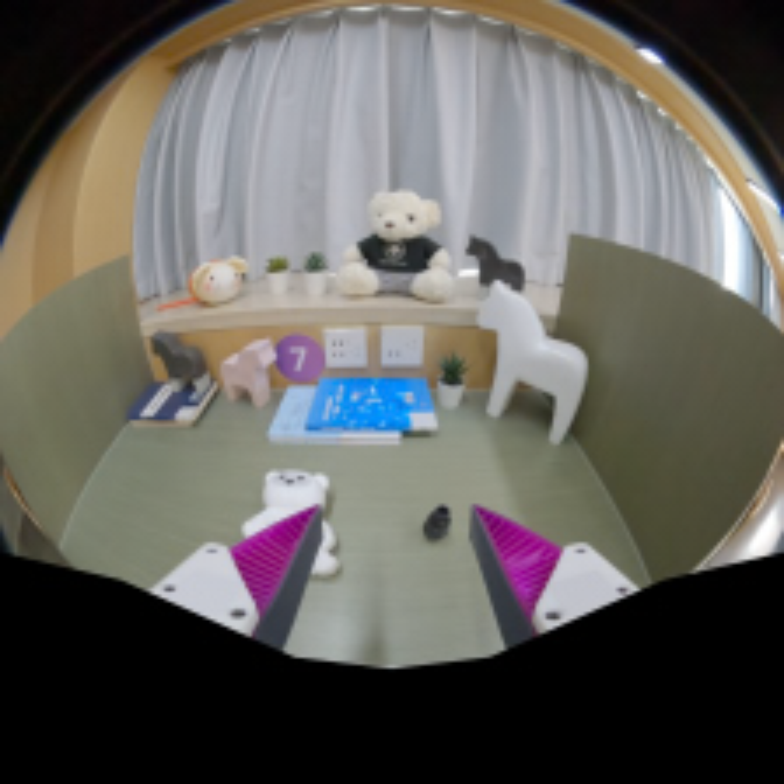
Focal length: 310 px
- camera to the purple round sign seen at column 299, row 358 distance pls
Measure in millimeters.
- 648 mm
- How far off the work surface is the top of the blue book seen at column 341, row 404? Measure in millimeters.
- 33 mm
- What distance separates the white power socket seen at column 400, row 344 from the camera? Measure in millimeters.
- 630 mm
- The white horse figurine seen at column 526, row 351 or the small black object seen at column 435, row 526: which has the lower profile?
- the small black object
